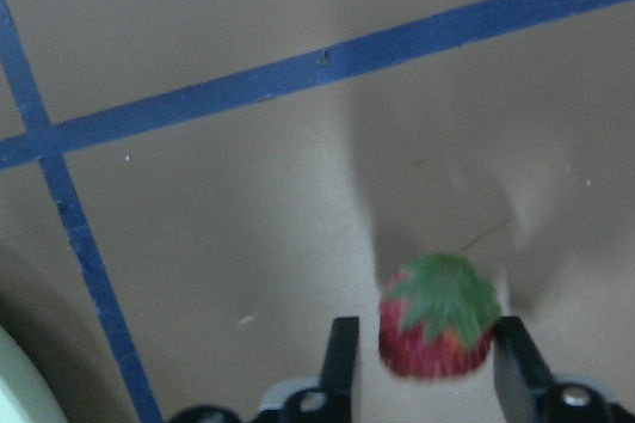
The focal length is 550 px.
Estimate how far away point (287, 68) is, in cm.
16.1
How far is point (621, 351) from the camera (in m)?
0.16
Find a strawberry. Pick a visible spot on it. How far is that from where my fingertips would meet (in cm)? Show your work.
Where the fingertips would meet: pixel (425, 350), depth ≈ 16.0 cm
Strawberry: pixel (438, 310), depth ≈ 13.7 cm
Ahead = object depth - fingertip depth = 13.7 - 16.0 = -2.3 cm
Right of the fingertips ≈ 0.1 cm
Down from the fingertips ≈ -1.8 cm
Distance = √(ahead² + right² + down²) = √((-2.3)² + 0.1² + (-1.8)²) = 2.9 cm
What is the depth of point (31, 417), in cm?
17.2
